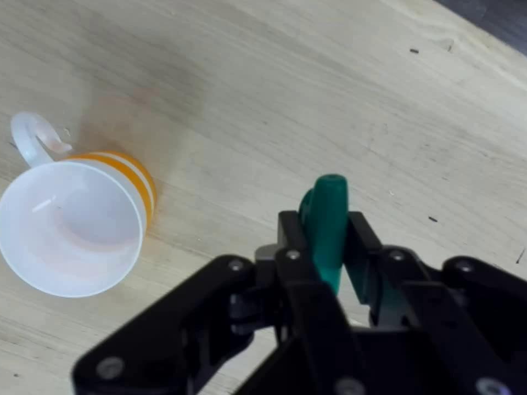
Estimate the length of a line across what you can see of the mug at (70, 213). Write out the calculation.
True size: about 7.1 cm
Edges: (4, 191), (143, 239)
Size in pixels = sqrt((143 - 4)^2 + (239 - 191)^2) = 147 px
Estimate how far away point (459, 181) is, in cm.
30.9
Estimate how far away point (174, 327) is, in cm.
9.3
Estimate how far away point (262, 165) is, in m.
0.292
